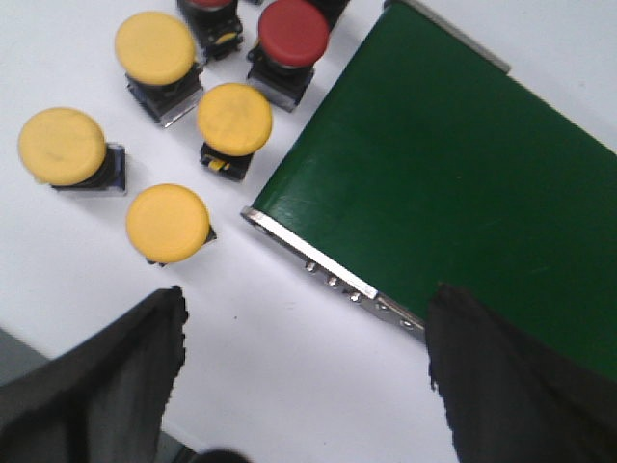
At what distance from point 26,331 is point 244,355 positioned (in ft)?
0.413

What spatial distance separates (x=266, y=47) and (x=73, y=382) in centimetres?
20.7

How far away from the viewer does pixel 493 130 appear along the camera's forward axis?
26.9cm

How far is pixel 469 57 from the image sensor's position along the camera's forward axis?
27.1cm

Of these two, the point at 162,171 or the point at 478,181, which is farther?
the point at 162,171

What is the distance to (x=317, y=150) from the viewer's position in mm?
248

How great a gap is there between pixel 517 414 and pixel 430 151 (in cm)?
19.6

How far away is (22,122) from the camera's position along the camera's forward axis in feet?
0.951

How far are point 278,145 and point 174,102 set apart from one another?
0.071 metres

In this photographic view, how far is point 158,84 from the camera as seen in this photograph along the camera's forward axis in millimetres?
236

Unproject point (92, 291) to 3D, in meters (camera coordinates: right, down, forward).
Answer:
(-0.130, 0.049, 0.284)

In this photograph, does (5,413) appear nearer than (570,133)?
Yes

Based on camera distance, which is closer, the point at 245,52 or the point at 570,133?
the point at 570,133

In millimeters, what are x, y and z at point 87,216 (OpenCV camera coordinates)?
(-135, 4, 290)

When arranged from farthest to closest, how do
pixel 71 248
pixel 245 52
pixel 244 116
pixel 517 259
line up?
pixel 245 52 > pixel 71 248 > pixel 517 259 > pixel 244 116

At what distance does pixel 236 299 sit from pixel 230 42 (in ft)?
0.525

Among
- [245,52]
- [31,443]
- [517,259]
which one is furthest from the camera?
[245,52]

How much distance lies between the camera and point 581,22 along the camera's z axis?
0.375 metres

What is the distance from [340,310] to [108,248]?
0.150 metres

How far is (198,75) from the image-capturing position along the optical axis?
27.6 cm

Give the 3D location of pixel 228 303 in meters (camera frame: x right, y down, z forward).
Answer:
(-0.050, 0.058, 0.297)

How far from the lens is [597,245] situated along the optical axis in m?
0.271

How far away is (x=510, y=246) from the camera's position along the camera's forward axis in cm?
26.1
